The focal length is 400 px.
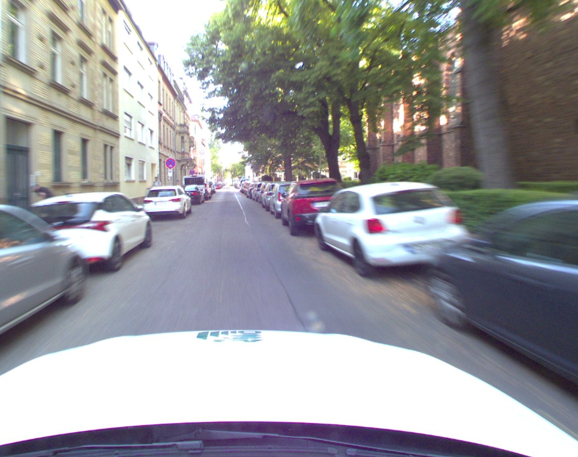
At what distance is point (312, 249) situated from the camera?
932 centimetres

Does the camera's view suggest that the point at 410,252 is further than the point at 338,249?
No

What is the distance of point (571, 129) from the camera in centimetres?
1704

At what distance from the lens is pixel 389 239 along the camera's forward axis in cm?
650

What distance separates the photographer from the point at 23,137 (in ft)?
37.8

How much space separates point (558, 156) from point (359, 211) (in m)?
14.7

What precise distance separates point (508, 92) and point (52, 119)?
20.2 metres

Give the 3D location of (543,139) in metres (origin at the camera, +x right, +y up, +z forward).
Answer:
(10.47, 3.83, 18.45)

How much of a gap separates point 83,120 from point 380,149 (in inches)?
1546

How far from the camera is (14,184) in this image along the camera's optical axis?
10708mm

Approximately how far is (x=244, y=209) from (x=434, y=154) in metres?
20.8

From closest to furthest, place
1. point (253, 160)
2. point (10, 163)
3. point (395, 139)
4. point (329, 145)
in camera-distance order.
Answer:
point (10, 163), point (329, 145), point (395, 139), point (253, 160)

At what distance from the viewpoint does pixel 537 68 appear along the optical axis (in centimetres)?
1827

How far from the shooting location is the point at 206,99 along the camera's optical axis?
29.3 m

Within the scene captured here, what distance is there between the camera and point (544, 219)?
132 inches

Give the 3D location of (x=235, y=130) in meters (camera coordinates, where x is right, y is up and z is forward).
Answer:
(-3.99, 6.94, 27.52)

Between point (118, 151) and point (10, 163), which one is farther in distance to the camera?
point (118, 151)

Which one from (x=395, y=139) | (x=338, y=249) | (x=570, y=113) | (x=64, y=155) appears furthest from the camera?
(x=395, y=139)

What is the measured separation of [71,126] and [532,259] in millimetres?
15917

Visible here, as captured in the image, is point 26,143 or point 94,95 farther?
point 94,95

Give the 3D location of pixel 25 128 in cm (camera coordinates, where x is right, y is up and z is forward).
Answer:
(-866, 317, 1151)

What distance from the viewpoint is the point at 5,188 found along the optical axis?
10.0 m

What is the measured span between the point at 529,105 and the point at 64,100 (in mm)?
19779
